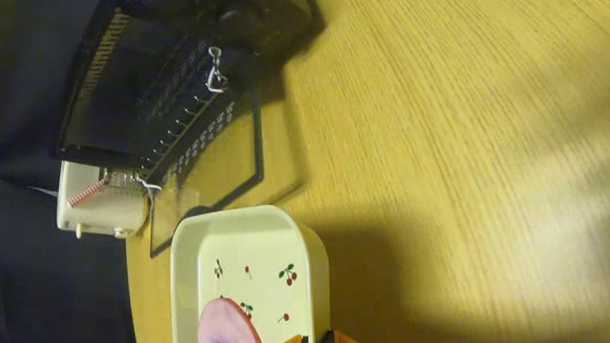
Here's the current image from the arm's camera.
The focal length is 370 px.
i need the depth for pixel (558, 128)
About 0.156 m.
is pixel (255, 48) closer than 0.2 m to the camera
no
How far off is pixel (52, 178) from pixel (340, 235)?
Straight line: 0.909 m.
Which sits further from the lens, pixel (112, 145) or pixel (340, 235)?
Pixel (112, 145), it's more distant.
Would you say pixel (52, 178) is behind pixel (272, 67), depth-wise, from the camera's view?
yes
